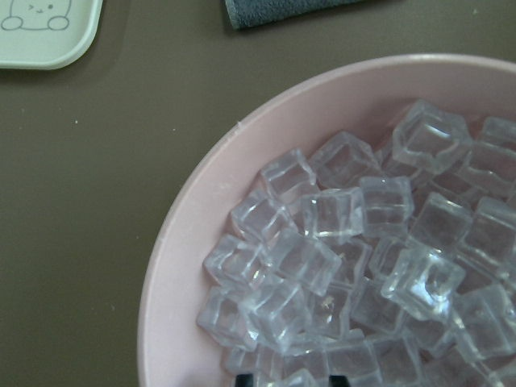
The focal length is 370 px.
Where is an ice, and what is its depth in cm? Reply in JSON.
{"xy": [388, 195], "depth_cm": 17.0}
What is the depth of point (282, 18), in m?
0.255
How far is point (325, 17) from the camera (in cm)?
25.3
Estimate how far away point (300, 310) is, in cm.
16.6
